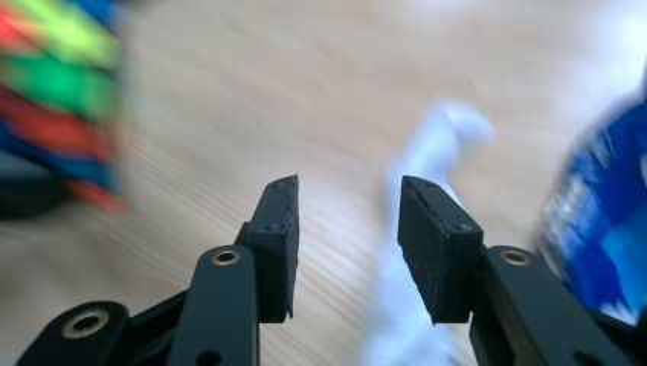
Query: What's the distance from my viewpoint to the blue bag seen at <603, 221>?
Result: 15.2 centimeters
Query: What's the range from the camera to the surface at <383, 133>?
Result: 22.3 centimeters
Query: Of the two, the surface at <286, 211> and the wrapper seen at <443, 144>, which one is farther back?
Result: the wrapper seen at <443, 144>
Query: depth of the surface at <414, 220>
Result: 9.1 centimeters
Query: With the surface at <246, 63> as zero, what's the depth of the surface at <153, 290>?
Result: -10.5 centimeters
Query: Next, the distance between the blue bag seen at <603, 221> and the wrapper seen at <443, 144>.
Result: 8.8 centimeters
